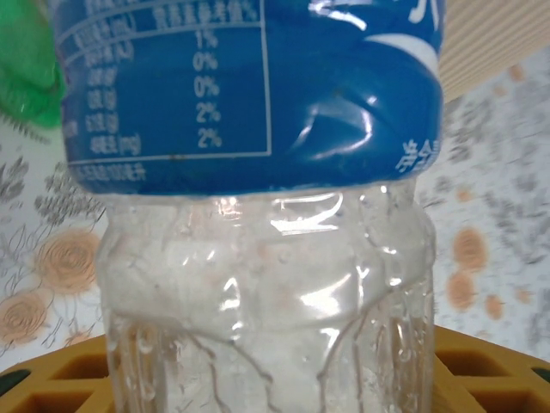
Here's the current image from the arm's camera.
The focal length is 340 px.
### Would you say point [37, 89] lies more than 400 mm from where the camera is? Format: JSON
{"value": false}

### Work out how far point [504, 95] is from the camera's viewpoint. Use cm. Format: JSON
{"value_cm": 37.8}

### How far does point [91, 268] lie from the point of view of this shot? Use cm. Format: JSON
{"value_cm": 22.0}

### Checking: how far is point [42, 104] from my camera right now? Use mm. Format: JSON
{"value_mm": 202}

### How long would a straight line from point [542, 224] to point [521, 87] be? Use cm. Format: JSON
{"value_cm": 16.3}

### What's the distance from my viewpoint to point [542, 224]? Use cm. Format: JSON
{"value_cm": 34.6}

